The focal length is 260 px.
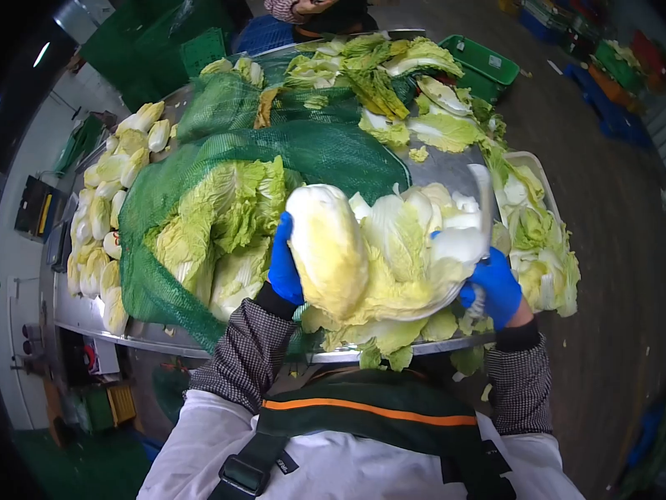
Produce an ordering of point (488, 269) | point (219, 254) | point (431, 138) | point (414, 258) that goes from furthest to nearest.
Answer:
point (431, 138), point (219, 254), point (414, 258), point (488, 269)

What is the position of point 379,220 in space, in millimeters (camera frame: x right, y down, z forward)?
(87, -56, 476)

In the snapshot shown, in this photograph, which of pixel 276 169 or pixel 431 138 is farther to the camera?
pixel 431 138

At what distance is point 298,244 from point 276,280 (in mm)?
71

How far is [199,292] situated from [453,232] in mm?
455

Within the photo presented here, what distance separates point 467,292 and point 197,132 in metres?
0.728

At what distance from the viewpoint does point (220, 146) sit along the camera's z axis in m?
0.455

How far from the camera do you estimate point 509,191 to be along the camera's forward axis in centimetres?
71.8

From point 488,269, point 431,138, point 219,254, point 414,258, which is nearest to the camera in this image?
point 488,269

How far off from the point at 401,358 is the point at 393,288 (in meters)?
0.192

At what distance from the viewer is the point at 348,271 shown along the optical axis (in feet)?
0.945

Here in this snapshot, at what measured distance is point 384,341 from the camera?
0.468 metres

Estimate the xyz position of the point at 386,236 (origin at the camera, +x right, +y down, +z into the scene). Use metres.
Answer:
(0.095, -0.024, 0.452)

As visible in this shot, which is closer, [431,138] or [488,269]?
[488,269]

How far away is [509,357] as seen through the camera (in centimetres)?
24.9

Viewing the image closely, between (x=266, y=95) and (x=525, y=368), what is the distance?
0.744 m

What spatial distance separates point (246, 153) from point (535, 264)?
83.2cm

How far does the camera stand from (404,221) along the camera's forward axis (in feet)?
1.521

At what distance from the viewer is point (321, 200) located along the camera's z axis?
0.313 m

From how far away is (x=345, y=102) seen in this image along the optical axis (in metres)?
0.625

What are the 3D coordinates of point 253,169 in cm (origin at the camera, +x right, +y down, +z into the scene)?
(-16.1, -16.2, 47.8)

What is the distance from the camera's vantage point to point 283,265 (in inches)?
13.91
